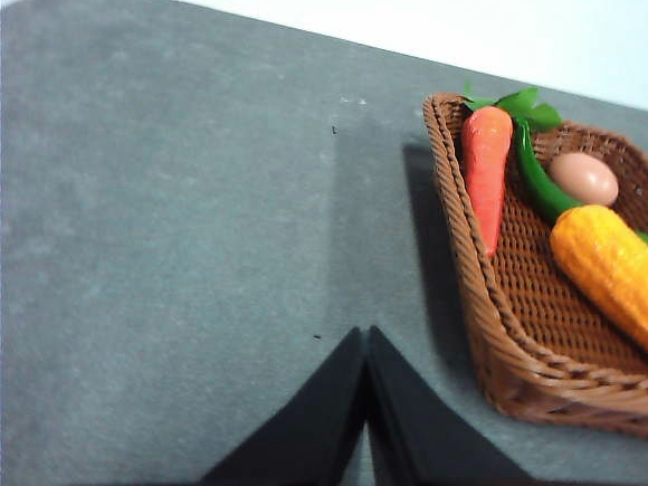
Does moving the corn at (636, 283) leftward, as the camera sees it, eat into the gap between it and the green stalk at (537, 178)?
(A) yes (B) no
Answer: A
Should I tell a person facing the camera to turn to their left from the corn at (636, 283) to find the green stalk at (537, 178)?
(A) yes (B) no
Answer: B
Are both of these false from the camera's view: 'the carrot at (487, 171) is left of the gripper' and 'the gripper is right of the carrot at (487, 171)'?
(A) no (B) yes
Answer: B
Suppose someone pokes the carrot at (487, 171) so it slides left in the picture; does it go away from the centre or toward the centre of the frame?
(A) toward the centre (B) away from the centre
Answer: A
